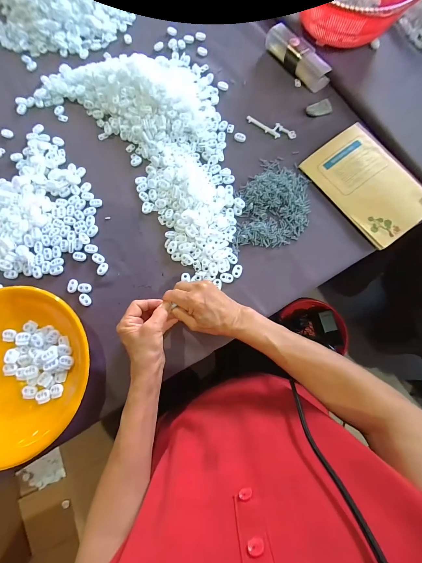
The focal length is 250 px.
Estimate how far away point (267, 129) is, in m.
0.474
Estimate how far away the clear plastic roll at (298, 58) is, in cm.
49.8
